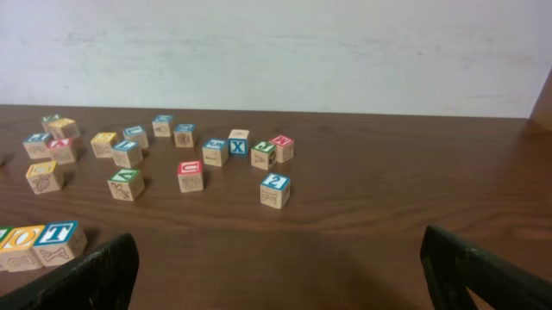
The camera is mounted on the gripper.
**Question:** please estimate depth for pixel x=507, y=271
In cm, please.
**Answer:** 6.2 cm

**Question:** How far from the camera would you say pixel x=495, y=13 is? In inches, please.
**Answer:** 20.4 in

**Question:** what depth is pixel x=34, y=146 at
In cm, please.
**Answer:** 42.6 cm

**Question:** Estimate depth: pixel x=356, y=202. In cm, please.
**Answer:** 36.4 cm

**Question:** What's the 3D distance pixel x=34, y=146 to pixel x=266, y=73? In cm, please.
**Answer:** 41.7 cm

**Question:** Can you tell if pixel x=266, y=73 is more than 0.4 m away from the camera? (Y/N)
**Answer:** Y

